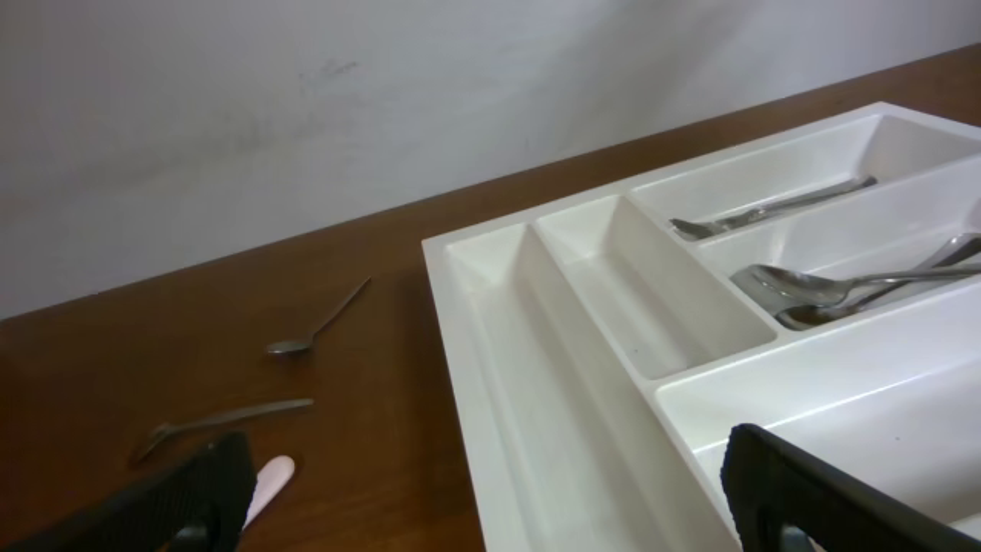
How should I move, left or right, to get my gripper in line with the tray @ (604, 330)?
right

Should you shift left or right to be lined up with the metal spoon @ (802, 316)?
right

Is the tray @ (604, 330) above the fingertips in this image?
yes

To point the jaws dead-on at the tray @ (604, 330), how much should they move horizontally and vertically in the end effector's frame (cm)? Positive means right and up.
(6.4, -7.9)

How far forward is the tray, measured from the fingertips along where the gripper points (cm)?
17.0

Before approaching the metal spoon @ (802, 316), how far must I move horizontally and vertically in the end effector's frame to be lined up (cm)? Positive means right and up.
(19.5, -8.7)

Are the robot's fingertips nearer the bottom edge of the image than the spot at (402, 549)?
no

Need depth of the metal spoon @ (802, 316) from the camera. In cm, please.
31.1

